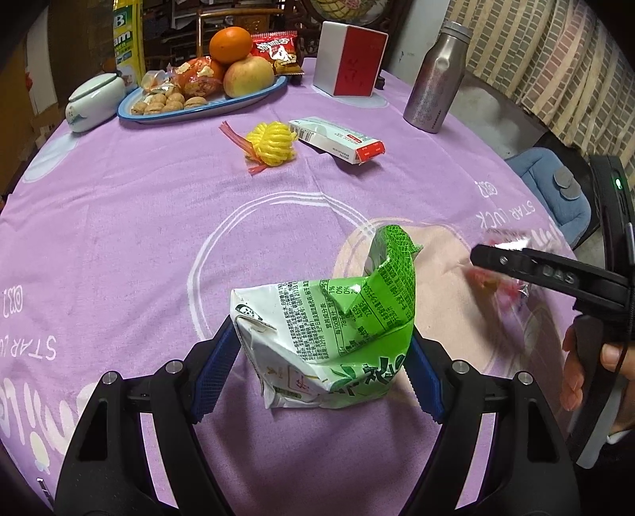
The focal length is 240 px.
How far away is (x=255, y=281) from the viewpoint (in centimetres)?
15.8

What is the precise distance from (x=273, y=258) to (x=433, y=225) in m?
0.15

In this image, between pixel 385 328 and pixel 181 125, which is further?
pixel 181 125

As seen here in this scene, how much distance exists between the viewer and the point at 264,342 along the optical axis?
0.09 meters

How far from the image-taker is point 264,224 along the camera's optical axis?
186 mm

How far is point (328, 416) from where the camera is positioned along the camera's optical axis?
0.12 meters

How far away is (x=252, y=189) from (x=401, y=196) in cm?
14.4

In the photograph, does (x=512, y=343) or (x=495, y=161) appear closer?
(x=512, y=343)

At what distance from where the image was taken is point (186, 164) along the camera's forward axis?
21.5 cm

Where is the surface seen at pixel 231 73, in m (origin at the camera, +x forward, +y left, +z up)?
(0.276, 0.129, 0.272)

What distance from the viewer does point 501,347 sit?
0.15m

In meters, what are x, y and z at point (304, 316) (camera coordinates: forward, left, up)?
(0.094, 0.005, -0.024)

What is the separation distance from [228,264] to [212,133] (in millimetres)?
191

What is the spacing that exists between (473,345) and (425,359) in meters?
0.12

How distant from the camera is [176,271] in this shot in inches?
5.97

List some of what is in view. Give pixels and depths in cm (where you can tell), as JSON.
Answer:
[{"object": "white lidded jar", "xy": [93, 103]}, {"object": "steel bottle", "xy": [434, 75], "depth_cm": 27.5}, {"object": "yellow foam net", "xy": [271, 143]}, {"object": "blue cushioned seat", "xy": [556, 191]}]

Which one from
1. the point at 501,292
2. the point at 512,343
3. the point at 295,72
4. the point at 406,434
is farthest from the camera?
the point at 295,72

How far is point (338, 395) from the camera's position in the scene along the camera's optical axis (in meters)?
0.10
